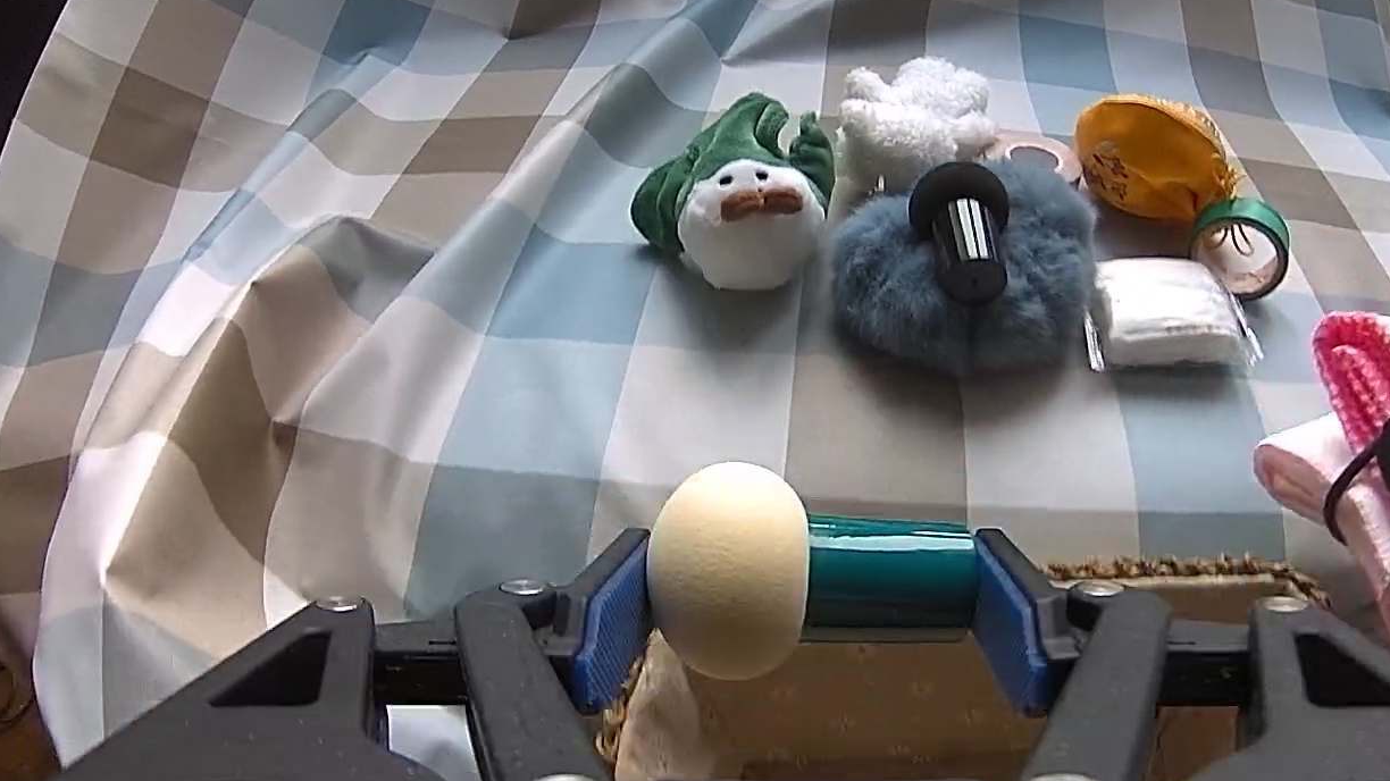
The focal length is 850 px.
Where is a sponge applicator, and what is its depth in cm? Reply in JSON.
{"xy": [731, 540], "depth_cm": 12.4}
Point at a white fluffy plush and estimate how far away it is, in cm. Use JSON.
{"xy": [921, 120], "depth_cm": 36.4}
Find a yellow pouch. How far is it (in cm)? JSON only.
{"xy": [1154, 156], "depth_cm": 34.8}
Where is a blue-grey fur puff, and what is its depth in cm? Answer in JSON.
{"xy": [889, 300], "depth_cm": 30.0}
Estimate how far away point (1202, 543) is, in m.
0.274
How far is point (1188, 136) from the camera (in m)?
0.339
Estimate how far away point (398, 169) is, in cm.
40.7
